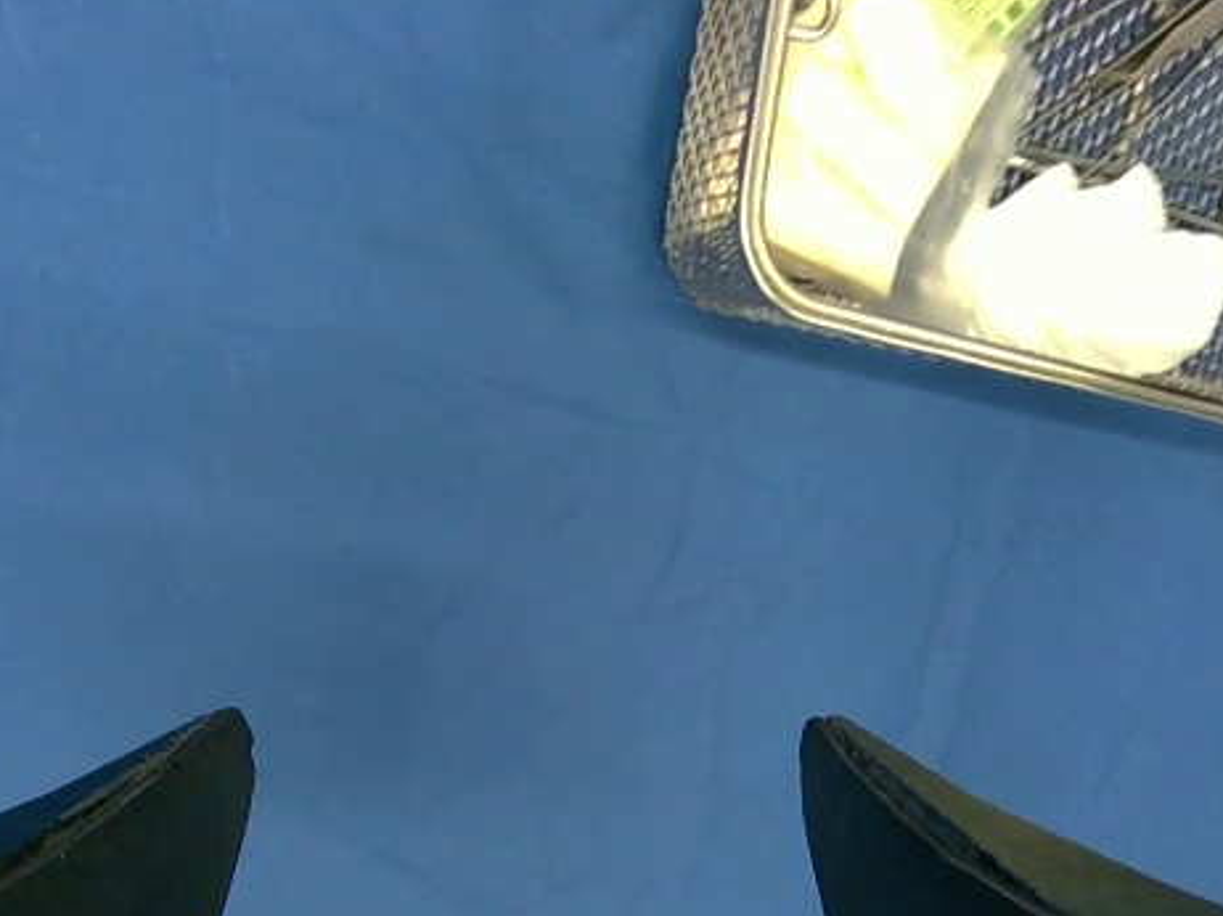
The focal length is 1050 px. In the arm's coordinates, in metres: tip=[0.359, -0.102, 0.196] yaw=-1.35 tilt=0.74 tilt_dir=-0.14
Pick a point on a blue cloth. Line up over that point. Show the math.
Blue cloth: at (213, 337)
Going straight down, the gripper lands at: (373, 557)
Offset right in the picture ≈ -0.043 m
Offset up in the picture ≈ 0.064 m
Picture right, in the arm's axes = (cos(yaw), sin(yaw)) = (cos(-1.35), sin(-1.35)) = (0.219, -0.976)
Picture up, in the arm's axes = (-sin(yaw), cos(yaw)) = (0.976, 0.219)
Move = offset right × picture right + offset up × picture up = -0.043 × (0.219, -0.976) + 0.064 × (0.976, 0.219) = (0.053, 0.056) m
New position = tip + move = (0.359, -0.102) + (0.053, 0.056) = (0.412, -0.046) m
Distance to move = √(0.053² + 0.056²) = 0.077 m
Lined up before moving (within 0.02 m)? 0.077 ≥ 0.02, so no
